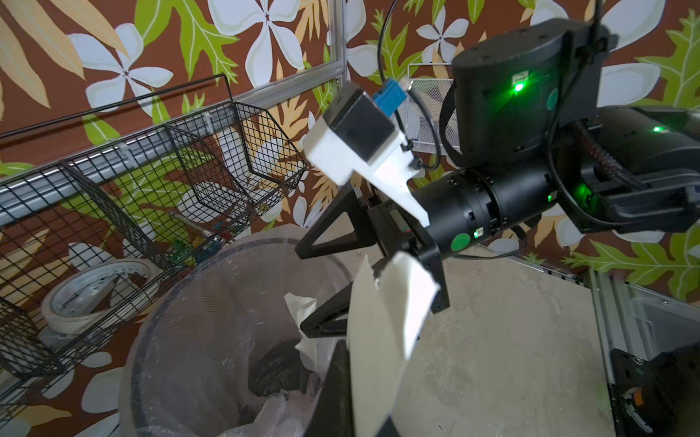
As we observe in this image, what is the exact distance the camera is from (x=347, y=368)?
0.077 metres

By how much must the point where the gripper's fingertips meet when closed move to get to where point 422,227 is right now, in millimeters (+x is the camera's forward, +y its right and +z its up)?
(61, 47, 44)

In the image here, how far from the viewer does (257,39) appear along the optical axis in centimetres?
44.7

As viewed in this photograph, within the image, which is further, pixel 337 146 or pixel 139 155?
pixel 139 155

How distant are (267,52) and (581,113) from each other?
50.1 cm

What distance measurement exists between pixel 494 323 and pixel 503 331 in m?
0.021

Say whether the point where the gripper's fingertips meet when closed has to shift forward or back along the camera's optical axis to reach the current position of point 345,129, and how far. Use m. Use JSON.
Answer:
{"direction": "forward", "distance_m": 0.027}

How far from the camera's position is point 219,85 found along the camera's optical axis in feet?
1.340

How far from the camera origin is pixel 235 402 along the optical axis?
1.250 feet

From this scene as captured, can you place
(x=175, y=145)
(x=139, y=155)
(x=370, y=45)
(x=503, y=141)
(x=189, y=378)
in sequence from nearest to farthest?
(x=503, y=141)
(x=189, y=378)
(x=139, y=155)
(x=175, y=145)
(x=370, y=45)

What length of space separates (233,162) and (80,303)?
287 millimetres

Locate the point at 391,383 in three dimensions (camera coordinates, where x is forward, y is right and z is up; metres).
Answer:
(0.063, 0.011, -0.040)

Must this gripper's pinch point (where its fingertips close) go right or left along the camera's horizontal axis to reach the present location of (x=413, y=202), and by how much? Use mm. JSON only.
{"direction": "right", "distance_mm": 41}

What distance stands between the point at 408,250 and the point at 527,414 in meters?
0.487

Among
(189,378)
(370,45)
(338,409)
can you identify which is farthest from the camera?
(370,45)

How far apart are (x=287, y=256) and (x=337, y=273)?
0.086 metres

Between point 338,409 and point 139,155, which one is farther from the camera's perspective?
point 139,155

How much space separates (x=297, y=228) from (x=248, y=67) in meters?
0.308

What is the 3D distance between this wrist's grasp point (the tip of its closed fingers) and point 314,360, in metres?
0.226

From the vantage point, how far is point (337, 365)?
0.259 ft

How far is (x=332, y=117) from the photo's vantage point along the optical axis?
0.123 m

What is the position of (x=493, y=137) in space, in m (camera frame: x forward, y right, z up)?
(0.150, 0.089, 0.045)

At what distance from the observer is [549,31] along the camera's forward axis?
0.128 meters

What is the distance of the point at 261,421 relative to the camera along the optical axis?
0.710 ft

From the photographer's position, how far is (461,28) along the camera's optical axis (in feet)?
1.627

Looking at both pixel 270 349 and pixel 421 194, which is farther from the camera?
pixel 270 349

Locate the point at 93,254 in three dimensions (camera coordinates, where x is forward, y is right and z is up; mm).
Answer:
(333, -346, -49)
